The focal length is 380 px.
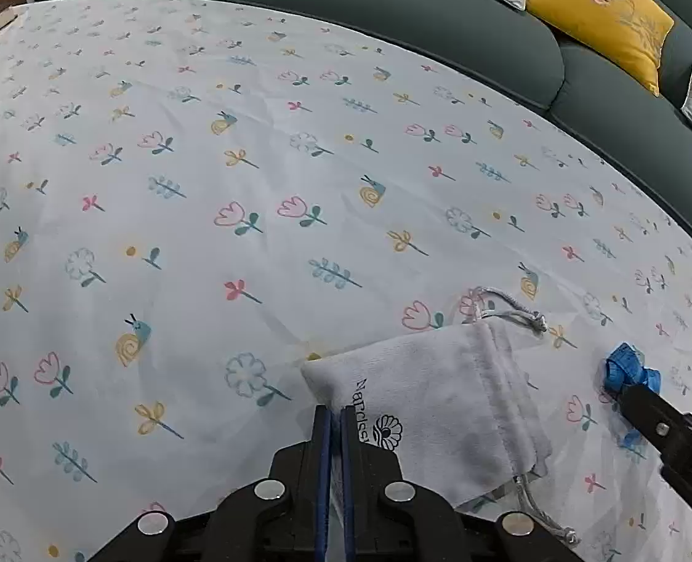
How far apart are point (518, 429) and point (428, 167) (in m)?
0.151

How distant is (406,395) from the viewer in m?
0.137

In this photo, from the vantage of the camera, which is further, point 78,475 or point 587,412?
point 587,412

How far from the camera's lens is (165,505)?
106 millimetres

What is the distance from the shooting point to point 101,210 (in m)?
0.159

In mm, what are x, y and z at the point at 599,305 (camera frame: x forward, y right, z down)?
(192, 154, 11)

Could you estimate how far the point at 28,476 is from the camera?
94 millimetres

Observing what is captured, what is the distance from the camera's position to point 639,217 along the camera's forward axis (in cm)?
25.7

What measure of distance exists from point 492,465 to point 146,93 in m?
0.290

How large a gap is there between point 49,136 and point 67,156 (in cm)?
3.6

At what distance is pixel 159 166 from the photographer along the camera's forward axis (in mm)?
178

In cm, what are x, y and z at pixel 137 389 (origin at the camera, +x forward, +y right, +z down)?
(12.4, -7.9, 4.0)

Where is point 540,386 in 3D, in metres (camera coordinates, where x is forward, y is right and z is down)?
(0.158, 0.093, 0.048)

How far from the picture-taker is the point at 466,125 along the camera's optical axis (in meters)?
0.249

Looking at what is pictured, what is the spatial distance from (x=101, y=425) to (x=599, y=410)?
0.758 ft

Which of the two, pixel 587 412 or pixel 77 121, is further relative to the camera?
pixel 77 121

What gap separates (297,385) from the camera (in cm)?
13.8

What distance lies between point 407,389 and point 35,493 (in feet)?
0.516

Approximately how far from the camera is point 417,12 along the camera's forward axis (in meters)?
0.557

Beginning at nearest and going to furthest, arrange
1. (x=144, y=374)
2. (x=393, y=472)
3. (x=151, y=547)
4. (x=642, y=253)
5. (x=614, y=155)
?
1. (x=151, y=547)
2. (x=393, y=472)
3. (x=144, y=374)
4. (x=642, y=253)
5. (x=614, y=155)

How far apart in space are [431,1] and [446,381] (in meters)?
0.713

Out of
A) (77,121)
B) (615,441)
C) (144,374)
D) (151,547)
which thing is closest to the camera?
(151,547)

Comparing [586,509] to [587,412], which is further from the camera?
[587,412]
